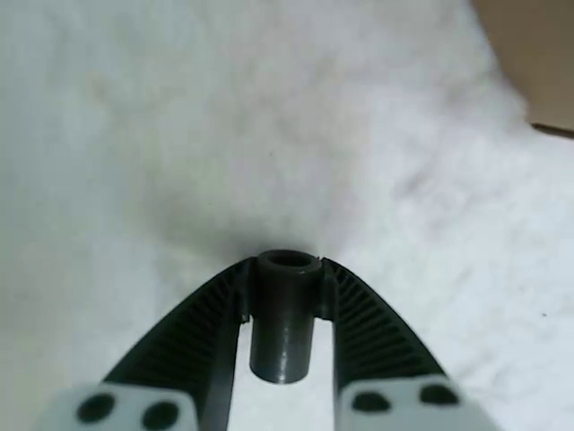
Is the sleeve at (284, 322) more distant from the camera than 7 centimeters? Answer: Yep
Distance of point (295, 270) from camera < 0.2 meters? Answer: Yep
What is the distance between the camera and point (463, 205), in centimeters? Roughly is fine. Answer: 13 centimeters
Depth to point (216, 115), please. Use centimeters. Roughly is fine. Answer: 12 centimeters
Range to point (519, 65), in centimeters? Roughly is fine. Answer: 11 centimeters
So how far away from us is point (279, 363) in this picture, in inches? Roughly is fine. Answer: 5 inches
